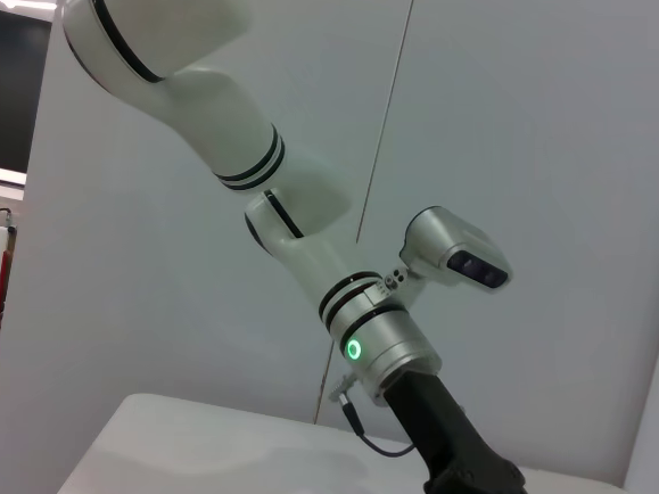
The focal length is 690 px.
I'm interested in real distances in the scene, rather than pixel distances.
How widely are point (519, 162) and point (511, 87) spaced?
0.082 meters

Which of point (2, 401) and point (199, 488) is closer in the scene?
point (199, 488)

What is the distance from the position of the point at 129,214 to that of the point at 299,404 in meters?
0.290

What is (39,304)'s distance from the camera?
77.3 centimetres

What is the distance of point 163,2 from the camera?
1.310 feet

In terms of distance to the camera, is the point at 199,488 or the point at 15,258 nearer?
the point at 199,488

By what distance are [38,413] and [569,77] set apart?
27.65 inches

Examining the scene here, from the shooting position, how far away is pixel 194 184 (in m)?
0.764

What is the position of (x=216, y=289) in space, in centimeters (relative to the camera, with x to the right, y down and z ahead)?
(-12.7, 4.8, 77.8)

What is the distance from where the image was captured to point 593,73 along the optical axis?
763mm

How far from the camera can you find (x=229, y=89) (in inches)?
19.15

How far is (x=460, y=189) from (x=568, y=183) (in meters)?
0.121

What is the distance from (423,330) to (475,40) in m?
0.326

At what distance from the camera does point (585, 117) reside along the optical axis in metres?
0.768

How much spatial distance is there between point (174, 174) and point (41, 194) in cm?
14.6

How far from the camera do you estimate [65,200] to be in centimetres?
76.1

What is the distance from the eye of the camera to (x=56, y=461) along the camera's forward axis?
79.5cm

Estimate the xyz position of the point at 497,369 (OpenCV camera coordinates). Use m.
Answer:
(0.195, 0.141, 0.799)

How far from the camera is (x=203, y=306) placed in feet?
2.559

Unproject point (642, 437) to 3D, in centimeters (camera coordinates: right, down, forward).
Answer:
(35.0, 21.4, 77.9)
